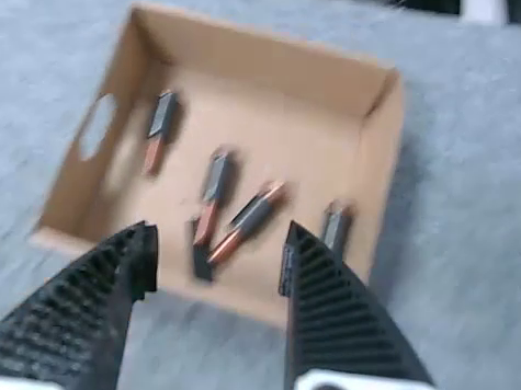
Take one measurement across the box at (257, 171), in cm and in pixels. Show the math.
True size ≈ 19.3 cm
Edge pixels: (84, 117), (383, 211)
Size in the image = √((383 - 84)² + (211 - 117)²) = 313 px
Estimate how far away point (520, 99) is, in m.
0.371
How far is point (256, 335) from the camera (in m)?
0.324
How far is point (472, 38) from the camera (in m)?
0.389
